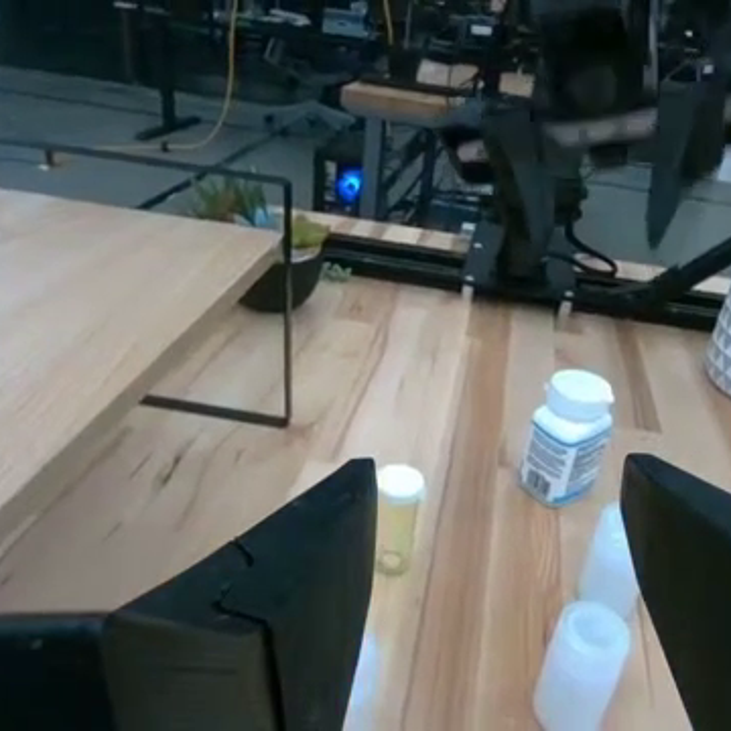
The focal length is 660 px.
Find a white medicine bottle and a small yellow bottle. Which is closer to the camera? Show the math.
White medicine bottle: pixel (575, 415), depth ≈ 41.4 cm
Small yellow bottle: pixel (399, 476), depth ≈ 35.6 cm
Depths: 35.6 < 41.4
Answer: small yellow bottle
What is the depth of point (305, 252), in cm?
61.9
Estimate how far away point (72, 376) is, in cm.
25.0
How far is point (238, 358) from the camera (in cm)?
56.2
